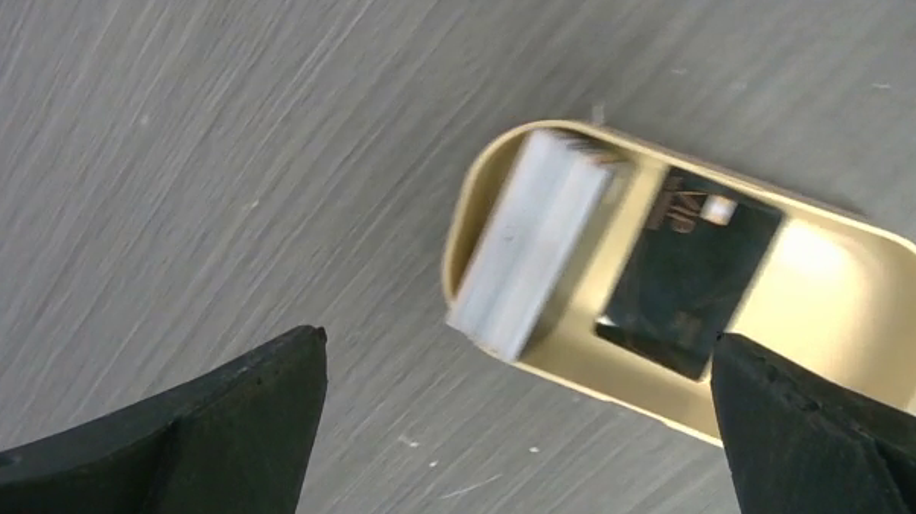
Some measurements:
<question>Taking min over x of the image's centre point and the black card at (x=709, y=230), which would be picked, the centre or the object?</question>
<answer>the centre</answer>
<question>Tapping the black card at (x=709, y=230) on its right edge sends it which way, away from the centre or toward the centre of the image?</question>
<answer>toward the centre</answer>
